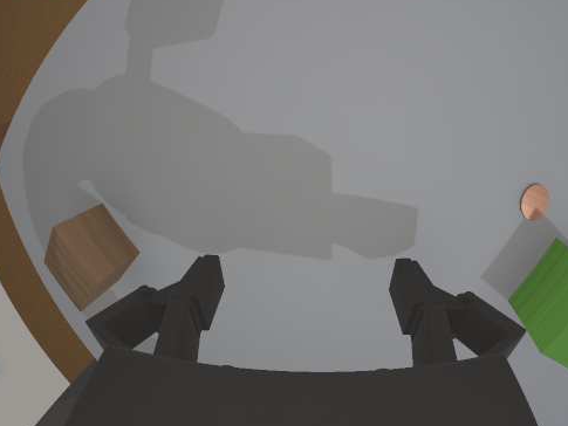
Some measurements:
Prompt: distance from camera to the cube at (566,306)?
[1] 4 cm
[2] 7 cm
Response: [2]

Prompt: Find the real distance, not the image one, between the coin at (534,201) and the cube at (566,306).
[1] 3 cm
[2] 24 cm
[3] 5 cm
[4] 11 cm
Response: [3]

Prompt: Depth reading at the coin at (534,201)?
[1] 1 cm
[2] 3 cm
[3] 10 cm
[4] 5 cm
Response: [3]

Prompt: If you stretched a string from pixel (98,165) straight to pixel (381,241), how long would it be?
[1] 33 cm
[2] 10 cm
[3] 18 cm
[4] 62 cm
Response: [3]

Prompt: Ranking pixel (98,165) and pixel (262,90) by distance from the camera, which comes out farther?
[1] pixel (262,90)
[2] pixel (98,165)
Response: [2]

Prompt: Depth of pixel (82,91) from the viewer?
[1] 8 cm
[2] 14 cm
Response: [2]

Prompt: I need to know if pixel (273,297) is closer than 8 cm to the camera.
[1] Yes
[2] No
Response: [2]

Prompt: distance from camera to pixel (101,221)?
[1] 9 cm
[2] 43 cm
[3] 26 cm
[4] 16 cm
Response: [4]

